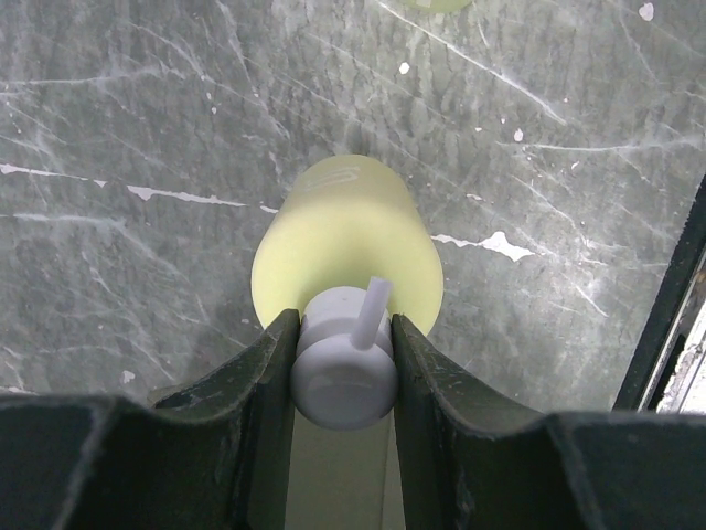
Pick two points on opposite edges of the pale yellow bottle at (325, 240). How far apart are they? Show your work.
Physical size ≈ 6.4 cm
Edges: (262, 238), (434, 246)
Size in the image = √((434 - 262)² + (246 - 238)²) = 172 px
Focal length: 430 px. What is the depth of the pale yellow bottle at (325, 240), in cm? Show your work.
Distance = focal length × physical size / size in the image = 430 × 6.4 / 172 = 16.0 cm
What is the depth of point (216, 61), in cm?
31.7
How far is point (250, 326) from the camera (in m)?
0.378
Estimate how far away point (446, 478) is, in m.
0.066
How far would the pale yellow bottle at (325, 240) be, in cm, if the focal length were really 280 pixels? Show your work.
Distance = focal length × physical size / size in the image = 280 × 6.4 / 172 = 10.4 cm
